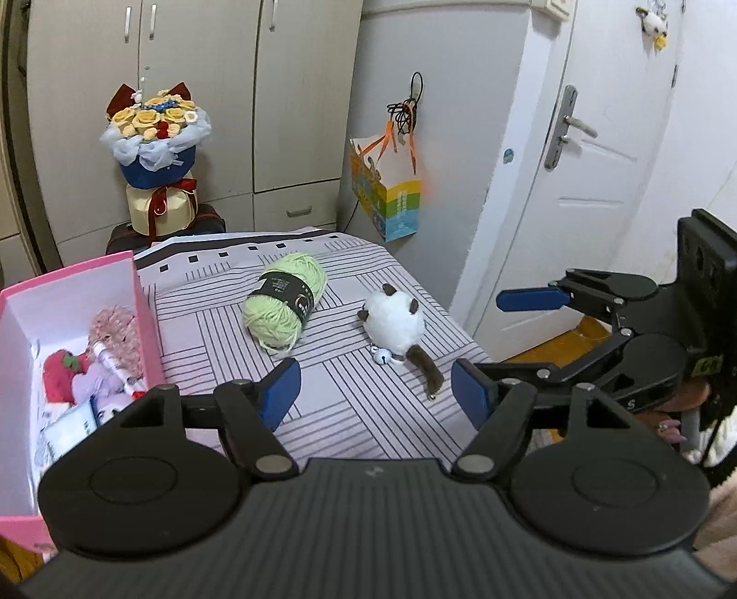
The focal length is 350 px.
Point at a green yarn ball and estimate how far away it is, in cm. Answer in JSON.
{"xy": [279, 306], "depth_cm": 36.7}
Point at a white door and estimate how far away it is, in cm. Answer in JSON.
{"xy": [576, 161], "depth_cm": 78.3}
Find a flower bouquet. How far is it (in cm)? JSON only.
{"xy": [155, 134], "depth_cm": 57.2}
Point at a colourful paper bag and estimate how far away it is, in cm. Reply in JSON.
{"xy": [392, 194], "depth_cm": 82.8}
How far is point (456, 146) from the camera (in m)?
0.765
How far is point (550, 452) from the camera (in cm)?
5.8
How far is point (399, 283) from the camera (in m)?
0.556
